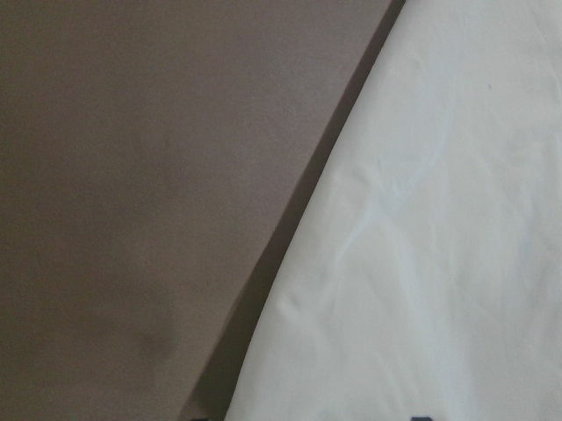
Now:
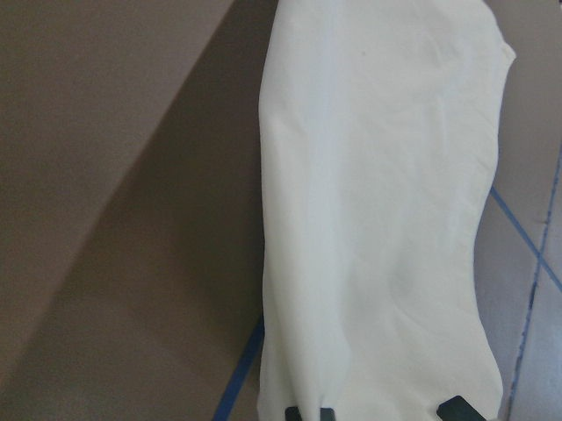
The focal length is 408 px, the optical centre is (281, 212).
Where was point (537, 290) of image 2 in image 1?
out of view
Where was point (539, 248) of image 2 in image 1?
out of view
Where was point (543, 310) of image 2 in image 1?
out of view
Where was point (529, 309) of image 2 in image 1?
out of view
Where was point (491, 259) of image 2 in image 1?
out of view
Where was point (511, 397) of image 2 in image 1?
out of view
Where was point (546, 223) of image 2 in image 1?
out of view
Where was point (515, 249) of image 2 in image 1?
out of view
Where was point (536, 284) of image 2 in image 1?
out of view
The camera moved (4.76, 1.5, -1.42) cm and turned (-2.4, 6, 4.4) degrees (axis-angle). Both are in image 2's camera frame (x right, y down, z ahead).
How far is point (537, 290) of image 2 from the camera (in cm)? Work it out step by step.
Match in image 1: out of view, so can't triangulate
Depth: about 54.8 cm
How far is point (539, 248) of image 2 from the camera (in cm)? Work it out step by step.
Match in image 1: out of view, so can't triangulate
Depth: about 55.5 cm
